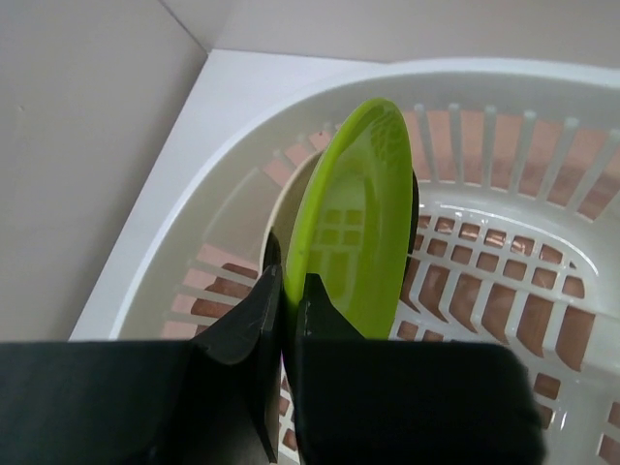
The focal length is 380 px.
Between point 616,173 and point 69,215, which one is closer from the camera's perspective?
point 616,173

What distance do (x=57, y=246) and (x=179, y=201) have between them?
0.324m

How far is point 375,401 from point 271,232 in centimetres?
21.4

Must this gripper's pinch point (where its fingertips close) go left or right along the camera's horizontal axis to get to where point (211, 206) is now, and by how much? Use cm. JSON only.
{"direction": "left", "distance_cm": 6.8}

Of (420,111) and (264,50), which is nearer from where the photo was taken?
(420,111)

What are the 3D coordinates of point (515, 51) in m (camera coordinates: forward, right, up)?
(0.344, 0.188, 0.168)

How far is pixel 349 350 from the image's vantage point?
3.4cm

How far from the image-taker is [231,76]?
0.533 meters

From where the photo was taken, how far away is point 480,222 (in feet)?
1.104

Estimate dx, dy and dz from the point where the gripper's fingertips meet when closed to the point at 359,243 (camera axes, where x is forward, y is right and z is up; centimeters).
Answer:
(5.7, 3.3, 1.3)

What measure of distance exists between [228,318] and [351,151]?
4.13 inches

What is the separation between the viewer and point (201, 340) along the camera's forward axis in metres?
0.080

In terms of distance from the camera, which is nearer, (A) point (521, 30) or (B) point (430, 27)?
(A) point (521, 30)

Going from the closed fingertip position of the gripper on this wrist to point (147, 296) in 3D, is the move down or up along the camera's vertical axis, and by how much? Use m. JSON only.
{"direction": "down", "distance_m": 0.028}

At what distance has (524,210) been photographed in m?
0.316

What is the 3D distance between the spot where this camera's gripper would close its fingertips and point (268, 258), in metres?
0.097

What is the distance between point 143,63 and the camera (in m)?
0.517

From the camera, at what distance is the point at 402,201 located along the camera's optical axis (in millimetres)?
221

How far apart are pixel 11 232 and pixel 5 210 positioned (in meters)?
0.028

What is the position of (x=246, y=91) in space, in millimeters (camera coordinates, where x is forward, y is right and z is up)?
(511, -85, 195)

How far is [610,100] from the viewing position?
187mm

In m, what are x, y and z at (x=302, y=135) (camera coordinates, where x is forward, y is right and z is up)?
(0.283, -0.005, 0.075)

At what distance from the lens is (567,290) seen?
0.297m

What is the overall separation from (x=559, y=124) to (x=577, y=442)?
0.216 m

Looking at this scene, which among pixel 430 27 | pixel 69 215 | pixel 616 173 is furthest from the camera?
pixel 69 215

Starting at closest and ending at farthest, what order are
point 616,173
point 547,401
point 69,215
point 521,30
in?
point 616,173, point 547,401, point 521,30, point 69,215
